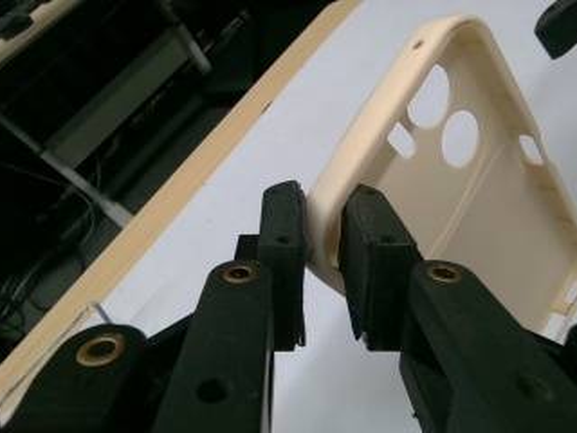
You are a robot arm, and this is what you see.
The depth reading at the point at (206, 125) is six feet.
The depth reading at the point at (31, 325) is five feet.
